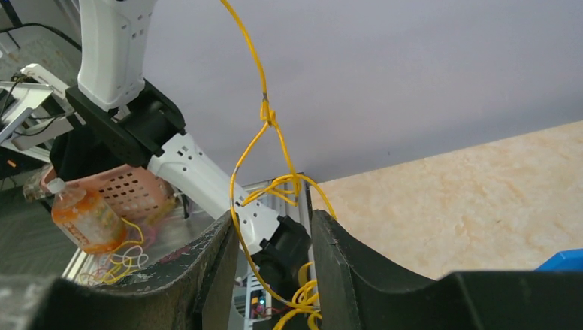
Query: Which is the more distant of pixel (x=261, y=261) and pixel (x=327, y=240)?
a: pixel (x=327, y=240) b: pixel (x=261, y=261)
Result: b
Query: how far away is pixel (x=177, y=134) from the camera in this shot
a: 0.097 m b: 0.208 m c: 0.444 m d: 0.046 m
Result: c
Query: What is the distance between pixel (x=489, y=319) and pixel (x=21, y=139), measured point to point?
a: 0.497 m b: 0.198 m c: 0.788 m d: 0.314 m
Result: c
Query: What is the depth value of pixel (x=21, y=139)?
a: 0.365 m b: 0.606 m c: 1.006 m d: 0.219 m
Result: b
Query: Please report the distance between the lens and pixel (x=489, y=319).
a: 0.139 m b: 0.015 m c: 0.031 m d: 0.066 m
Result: c
